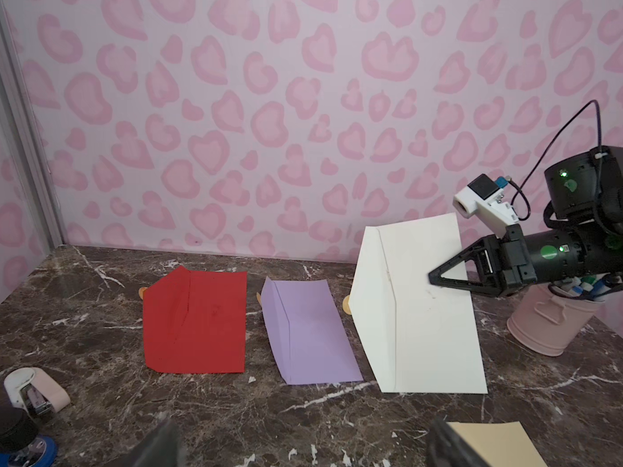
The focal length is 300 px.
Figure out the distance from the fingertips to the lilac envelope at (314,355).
About 35.5 cm from the lilac envelope at (314,355).
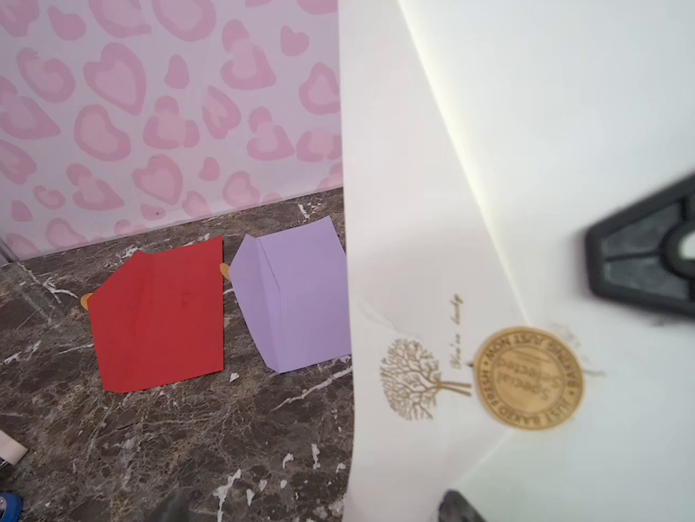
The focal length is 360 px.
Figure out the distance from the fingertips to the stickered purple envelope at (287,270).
About 37.5 cm from the stickered purple envelope at (287,270).
